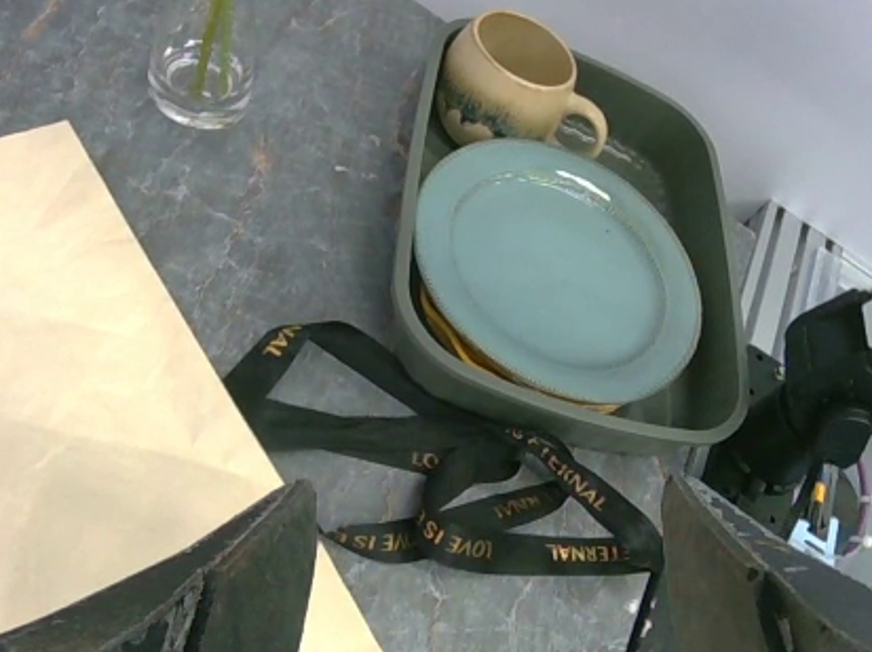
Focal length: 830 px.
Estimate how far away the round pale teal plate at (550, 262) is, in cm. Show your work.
Actual size: about 21.7 cm
Opposite edges: (434, 174), (683, 368)
Size in pixels = sqrt((683 - 434)^2 + (368 - 174)^2) = 316 px
Depth = focal length * actual size / size in pixels = 830 * 21.7 / 316 = 57.0 cm
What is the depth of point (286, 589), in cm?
12.6
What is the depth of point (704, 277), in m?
0.641
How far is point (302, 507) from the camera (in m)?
0.139
